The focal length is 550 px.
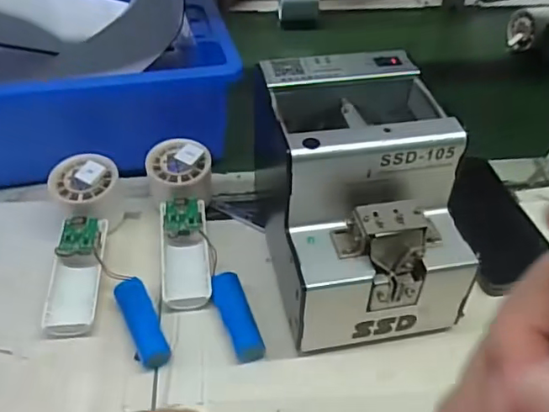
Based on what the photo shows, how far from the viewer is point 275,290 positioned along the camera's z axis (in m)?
0.458

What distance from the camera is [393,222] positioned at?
366 mm

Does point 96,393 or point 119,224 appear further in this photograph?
point 119,224

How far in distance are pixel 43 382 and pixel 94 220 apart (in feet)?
0.437

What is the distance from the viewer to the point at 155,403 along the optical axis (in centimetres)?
37.9

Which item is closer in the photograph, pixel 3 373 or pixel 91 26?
pixel 3 373

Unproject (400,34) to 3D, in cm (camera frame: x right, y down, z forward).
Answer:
(20.7, -28.2, 90.3)

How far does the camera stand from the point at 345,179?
0.387m

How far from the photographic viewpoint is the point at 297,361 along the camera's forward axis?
15.85 inches

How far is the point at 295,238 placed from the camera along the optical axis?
38.3cm

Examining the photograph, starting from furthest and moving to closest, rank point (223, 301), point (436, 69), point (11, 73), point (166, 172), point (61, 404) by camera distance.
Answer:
point (436, 69)
point (11, 73)
point (166, 172)
point (223, 301)
point (61, 404)

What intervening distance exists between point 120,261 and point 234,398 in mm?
166

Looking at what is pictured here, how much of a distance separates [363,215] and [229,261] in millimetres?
149

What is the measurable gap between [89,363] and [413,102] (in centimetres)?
31.7

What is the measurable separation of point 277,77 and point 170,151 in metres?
0.135

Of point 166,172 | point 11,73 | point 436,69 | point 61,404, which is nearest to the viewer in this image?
point 61,404

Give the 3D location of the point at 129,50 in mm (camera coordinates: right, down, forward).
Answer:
(-186, -200, 707)

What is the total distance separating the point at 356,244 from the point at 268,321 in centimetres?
10.9

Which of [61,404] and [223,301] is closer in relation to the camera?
[61,404]

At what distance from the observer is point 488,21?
0.930m

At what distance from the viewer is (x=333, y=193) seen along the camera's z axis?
1.276ft

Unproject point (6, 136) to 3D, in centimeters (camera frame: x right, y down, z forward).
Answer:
(-29.6, -7.7, 60.8)

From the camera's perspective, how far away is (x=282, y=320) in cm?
43.6
